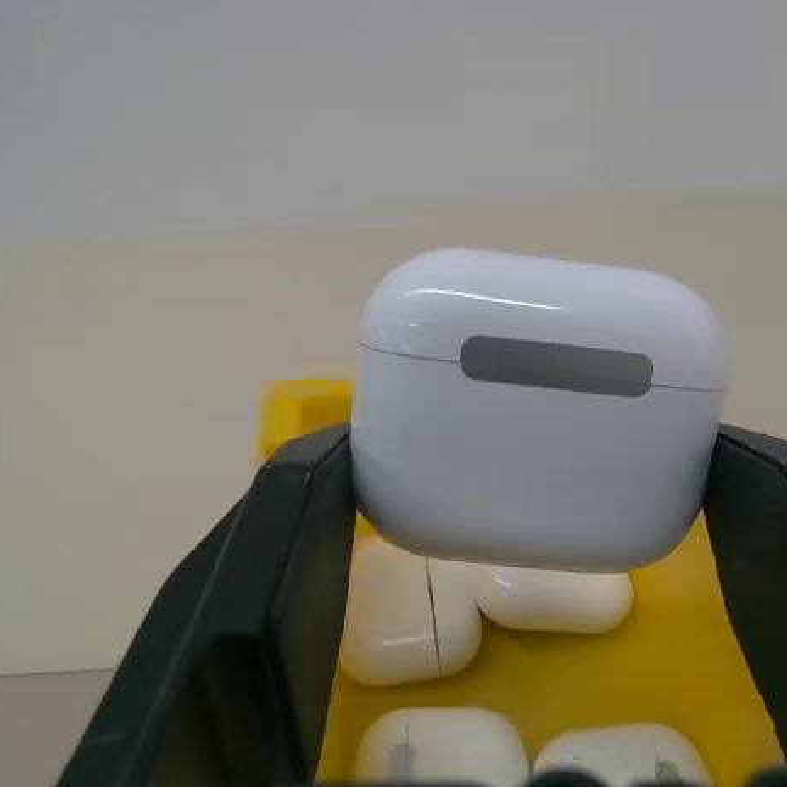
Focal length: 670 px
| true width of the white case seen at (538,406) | 4.7 centimetres. |
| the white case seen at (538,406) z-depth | 8.5 centimetres. |
